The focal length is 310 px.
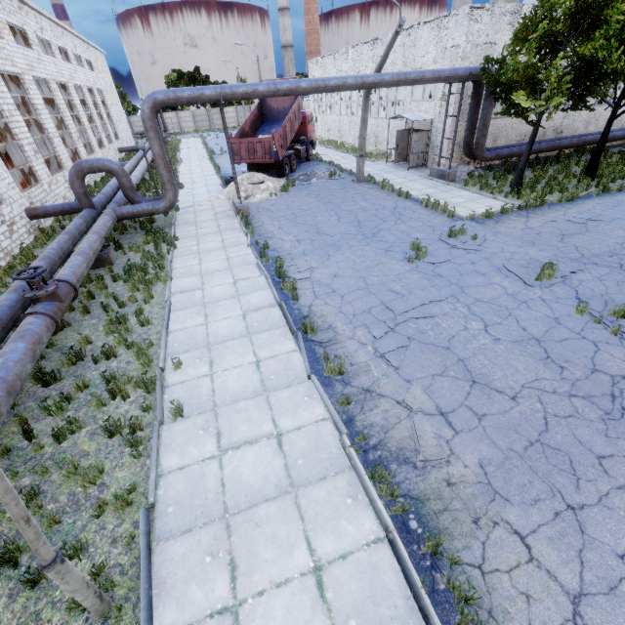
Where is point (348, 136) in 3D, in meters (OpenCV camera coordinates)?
(3.62, -17.92, 31.77)

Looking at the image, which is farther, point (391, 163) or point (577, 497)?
point (391, 163)

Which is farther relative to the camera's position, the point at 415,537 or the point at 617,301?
the point at 617,301

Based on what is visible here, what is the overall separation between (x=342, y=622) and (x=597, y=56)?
19.0m

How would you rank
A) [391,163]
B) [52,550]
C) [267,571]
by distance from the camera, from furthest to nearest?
1. [391,163]
2. [267,571]
3. [52,550]

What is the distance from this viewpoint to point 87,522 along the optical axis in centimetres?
452

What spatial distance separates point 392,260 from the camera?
10672 mm

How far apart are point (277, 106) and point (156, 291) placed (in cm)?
1995

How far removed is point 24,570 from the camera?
4.10 meters

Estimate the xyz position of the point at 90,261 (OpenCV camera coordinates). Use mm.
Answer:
(-7026, -1621, 9883)

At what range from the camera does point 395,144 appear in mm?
24672

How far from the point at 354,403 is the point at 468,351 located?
2.91m

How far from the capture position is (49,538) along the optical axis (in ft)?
14.4

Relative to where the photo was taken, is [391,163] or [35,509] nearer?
[35,509]

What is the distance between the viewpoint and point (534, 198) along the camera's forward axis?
1420 cm

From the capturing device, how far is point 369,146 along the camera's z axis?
28359 mm

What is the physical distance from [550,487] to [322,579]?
343 cm

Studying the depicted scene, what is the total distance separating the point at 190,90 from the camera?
12.5m

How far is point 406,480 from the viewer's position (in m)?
4.69

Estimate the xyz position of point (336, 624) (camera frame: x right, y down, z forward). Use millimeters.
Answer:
(267, 3477, 3482)

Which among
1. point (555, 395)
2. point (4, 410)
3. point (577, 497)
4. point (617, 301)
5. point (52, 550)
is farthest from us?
point (617, 301)

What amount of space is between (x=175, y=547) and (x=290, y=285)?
6.57 m

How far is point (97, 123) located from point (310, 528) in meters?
40.0
